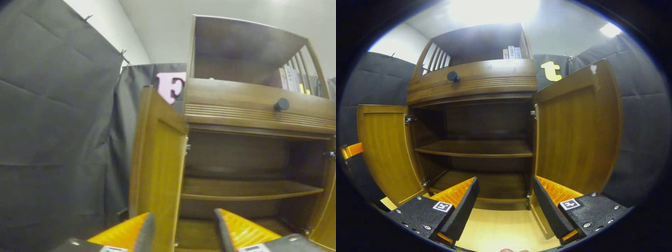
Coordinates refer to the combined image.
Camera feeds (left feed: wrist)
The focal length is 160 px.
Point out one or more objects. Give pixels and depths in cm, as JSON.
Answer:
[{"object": "cabinet", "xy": [259, 113], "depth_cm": 33.1}]

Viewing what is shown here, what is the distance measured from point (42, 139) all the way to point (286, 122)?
3.711ft

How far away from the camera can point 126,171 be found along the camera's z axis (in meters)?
1.018

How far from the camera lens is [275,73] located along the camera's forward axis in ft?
1.933

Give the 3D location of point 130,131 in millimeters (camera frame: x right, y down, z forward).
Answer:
(-269, 45, 1111)

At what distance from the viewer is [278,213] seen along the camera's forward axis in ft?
1.786

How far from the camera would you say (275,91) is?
339 mm

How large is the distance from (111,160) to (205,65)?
2.964ft

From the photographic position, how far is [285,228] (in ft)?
1.395

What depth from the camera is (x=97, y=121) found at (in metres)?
1.172

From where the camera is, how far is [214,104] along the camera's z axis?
13.78 inches

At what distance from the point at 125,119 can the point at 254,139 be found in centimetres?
86.8

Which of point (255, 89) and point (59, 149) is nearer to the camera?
point (255, 89)

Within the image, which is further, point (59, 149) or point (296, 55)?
point (59, 149)

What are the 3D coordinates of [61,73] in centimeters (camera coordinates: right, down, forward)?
(-73.6, -40.9, 86.2)

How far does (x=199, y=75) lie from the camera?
71.3 centimetres

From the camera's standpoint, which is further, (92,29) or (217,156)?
(92,29)

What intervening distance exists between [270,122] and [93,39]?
57.97 inches
